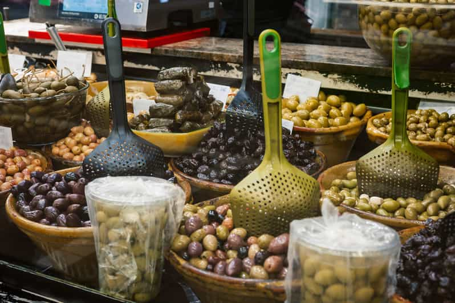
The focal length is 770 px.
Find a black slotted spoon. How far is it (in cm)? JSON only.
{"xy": [121, 135], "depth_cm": 125.2}
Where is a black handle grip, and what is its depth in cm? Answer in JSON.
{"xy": [116, 75], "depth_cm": 121.0}
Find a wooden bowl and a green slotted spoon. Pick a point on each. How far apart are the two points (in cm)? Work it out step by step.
Wooden bowl: pixel (66, 241), depth ~ 114.9 cm
Green slotted spoon: pixel (273, 172), depth ~ 111.3 cm
Offset in the image plane ~ 32.4 cm
Depth offset = 114.9 - 111.3 = 3.6 cm
Total distance = sqrt(offset in the image plane**2 + depth offset**2) = sqrt(32.4**2 + 3.6**2) = 32.6 cm
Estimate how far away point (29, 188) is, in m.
1.258
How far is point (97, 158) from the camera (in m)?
1.248
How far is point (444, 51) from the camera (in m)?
1.315
